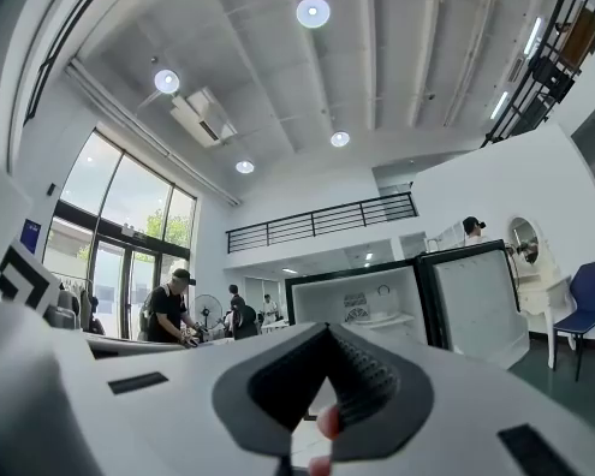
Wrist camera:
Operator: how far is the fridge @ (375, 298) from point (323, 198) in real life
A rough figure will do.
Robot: 4.6 m
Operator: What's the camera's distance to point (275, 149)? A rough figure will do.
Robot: 5.4 m
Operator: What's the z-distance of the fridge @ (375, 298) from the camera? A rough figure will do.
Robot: 0.6 m
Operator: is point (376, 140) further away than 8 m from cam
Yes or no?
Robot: no
